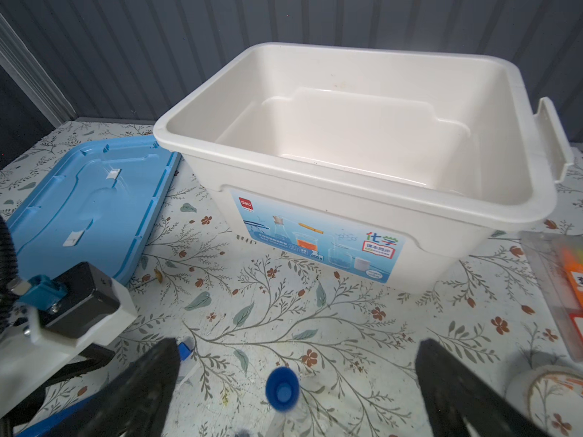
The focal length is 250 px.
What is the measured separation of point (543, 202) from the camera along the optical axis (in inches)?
5.72

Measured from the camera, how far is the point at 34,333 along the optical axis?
140mm

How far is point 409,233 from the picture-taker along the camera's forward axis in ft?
0.65

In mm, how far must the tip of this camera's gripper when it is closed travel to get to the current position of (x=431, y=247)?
159

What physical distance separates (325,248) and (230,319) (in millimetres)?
138

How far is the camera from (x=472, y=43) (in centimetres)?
37.4

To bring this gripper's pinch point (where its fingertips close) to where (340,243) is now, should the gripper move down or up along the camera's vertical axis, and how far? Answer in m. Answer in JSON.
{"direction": "up", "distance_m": 0.024}

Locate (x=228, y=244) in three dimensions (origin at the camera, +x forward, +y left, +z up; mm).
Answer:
(361, 92, -35)

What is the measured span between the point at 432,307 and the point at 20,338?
34.4 centimetres

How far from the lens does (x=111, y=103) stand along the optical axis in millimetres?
627

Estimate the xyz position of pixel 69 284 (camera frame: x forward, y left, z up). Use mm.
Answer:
(157, 137, -38)

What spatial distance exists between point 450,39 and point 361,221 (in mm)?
368

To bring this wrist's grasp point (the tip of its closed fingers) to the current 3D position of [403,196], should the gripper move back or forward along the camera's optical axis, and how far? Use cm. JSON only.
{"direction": "forward", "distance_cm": 6.3}

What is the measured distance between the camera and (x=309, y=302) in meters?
0.30

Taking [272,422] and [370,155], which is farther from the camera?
[370,155]

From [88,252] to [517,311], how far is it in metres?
0.56

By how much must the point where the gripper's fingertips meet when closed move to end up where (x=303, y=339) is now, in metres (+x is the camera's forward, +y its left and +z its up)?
(0.180, -0.012, -0.077)

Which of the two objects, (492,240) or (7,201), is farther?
(7,201)

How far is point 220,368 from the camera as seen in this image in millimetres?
267

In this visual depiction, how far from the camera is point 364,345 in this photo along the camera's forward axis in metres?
0.27

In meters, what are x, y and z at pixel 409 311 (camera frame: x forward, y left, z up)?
(0.280, -0.135, -0.100)

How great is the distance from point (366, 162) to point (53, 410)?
18.79 inches

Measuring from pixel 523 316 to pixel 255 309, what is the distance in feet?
0.99

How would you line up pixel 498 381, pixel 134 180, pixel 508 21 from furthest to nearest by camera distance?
pixel 134 180 → pixel 508 21 → pixel 498 381

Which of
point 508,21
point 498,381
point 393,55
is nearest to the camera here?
point 498,381

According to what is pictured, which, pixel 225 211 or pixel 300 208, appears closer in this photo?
pixel 300 208

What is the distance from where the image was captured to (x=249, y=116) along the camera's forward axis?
35.9cm
